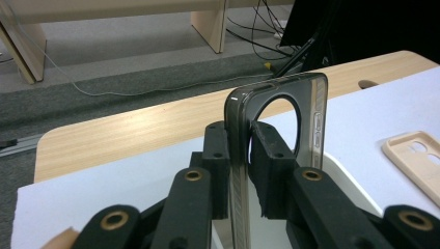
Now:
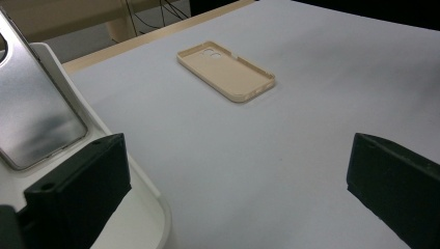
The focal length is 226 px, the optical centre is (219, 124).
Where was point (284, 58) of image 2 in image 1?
out of view
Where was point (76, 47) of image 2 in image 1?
[156, 25]
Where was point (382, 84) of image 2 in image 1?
out of view
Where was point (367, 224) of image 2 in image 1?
out of view
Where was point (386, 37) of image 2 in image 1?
out of view
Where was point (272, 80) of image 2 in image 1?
out of view
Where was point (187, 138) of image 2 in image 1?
out of view
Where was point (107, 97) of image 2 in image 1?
hidden
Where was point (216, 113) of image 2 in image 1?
out of view
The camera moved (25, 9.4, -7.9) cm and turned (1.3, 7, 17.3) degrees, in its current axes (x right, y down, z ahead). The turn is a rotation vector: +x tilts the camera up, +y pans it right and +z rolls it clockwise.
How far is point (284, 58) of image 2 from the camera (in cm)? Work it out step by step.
Match in image 1: out of view, so can't triangulate
Estimated depth ≈ 38.8 cm
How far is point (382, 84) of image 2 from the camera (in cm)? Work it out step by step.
Match in image 1: out of view, so can't triangulate
Estimated depth ≈ 32.6 cm
